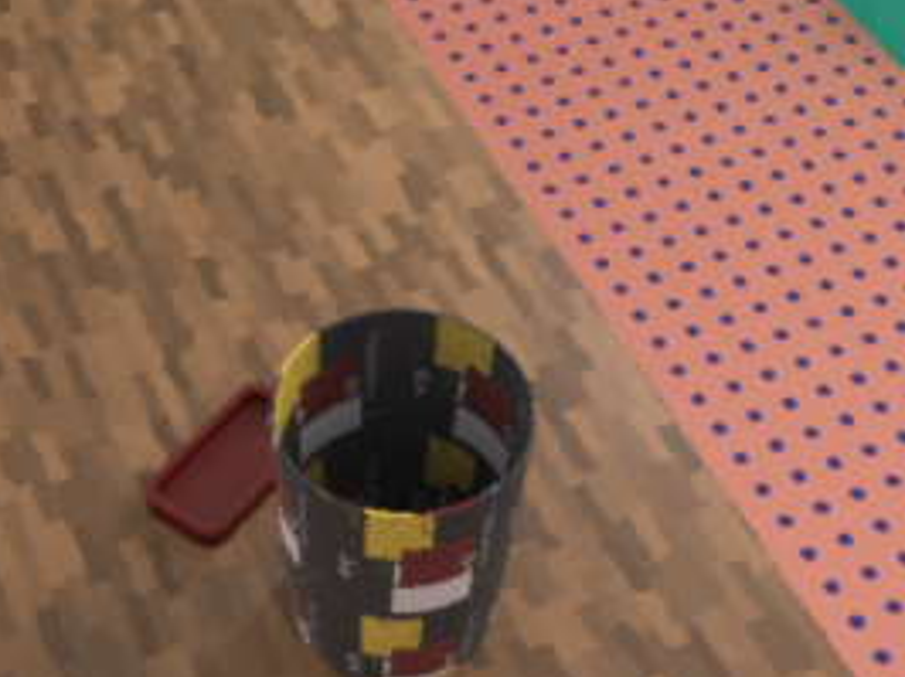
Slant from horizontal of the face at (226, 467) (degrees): 0 degrees
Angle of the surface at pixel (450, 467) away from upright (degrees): 3 degrees
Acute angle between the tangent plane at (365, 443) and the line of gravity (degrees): 3 degrees
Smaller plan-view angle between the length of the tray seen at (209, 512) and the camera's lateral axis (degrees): 56 degrees
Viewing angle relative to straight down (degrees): 41 degrees
